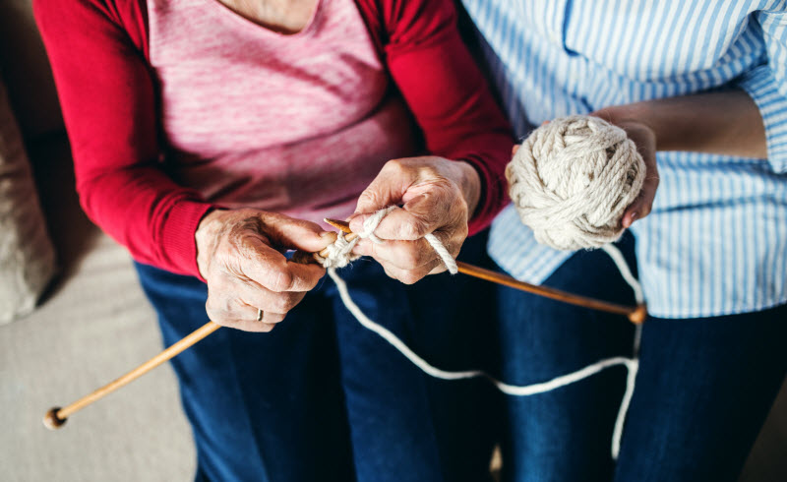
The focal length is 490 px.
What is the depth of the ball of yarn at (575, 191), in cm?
54.7
